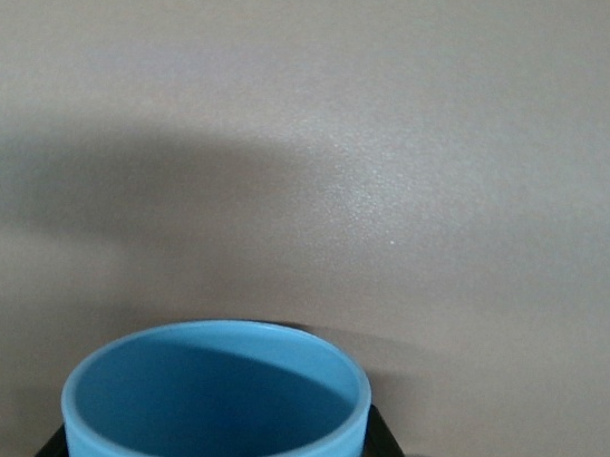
Prompt: Need depth of the light-blue cup from the camera. (Unit: cm)
Response: ~15 centimetres

